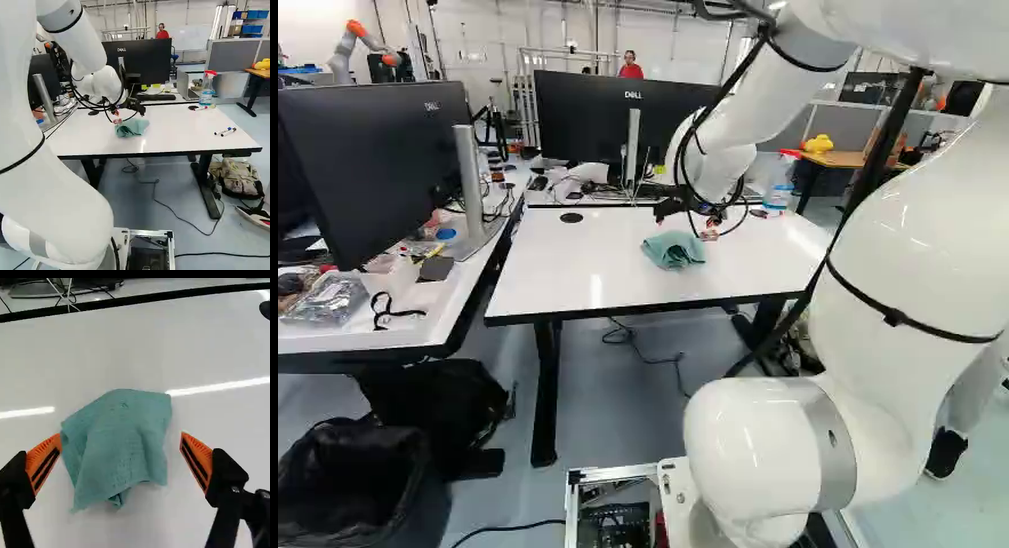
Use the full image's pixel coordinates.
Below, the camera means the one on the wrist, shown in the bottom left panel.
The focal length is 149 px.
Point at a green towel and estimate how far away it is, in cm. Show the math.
Position in the image: (118, 441)
Edges: (112, 390), (124, 502)
Span in pixels = sqrt((124 - 112)^2 + (502 - 390)^2) = 113 px
Real span: about 19.6 cm
Distance from the camera = focal length * real span / span in pixels = 149 * 19.6 / 113 = 25.8 cm
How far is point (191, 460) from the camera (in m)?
0.151
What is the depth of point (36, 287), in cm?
42.7
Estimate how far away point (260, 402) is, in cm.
30.4
